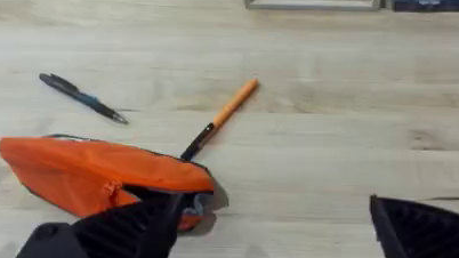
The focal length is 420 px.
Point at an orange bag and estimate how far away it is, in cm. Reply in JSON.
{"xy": [91, 176], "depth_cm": 40.1}
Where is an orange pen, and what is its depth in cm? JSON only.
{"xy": [243, 93], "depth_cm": 51.8}
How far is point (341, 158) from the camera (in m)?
0.49
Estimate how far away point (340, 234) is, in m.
0.45
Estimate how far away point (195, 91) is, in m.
0.53
